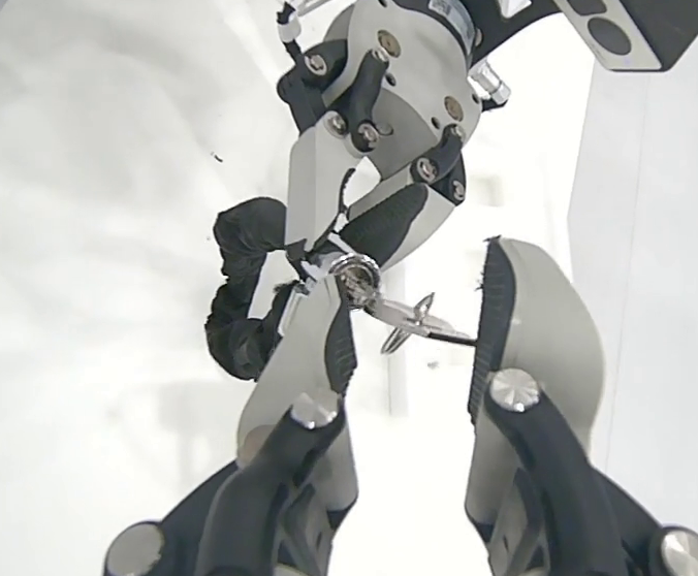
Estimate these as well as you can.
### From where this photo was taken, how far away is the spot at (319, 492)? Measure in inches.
Roughly 3.3 inches

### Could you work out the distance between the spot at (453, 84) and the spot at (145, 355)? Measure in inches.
Roughly 13.2 inches

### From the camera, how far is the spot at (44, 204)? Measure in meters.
Roughly 0.430 meters

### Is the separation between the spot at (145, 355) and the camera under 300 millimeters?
Nope

